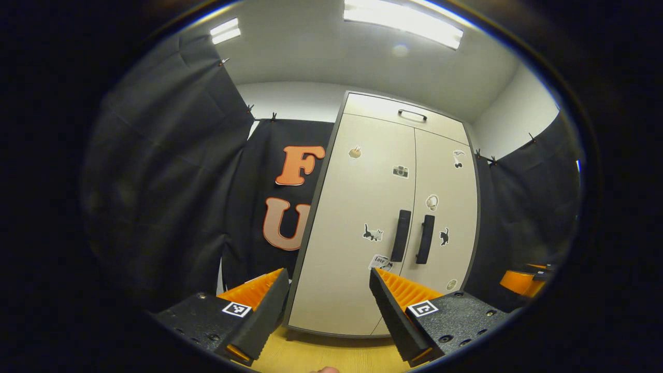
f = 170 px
[request] Depth of pixel (x=424, y=86) from the viewer? No need to be exact. Say it as you would aloud.
[reply] one hundred forty-four centimetres
[request] How far does pixel (x=424, y=86) sit from pixel (x=289, y=230)? No need to be exact. Say it as you would aloud.
[reply] two hundred thirty-one centimetres
[request] What depth would a depth sensor at the camera report for pixel (x=289, y=230)? No need to be exact. Say it as you would aloud.
[reply] ninety-one centimetres
[request] Is pixel (x=333, y=154) less than 70 centimetres from the camera? Yes or no?
[reply] yes
[request] Is pixel (x=198, y=181) or pixel (x=375, y=132) the nearer one?
[reply] pixel (x=375, y=132)
[request] Find which of pixel (x=362, y=128) and pixel (x=275, y=152) lies farther from the camera.
[reply] pixel (x=275, y=152)
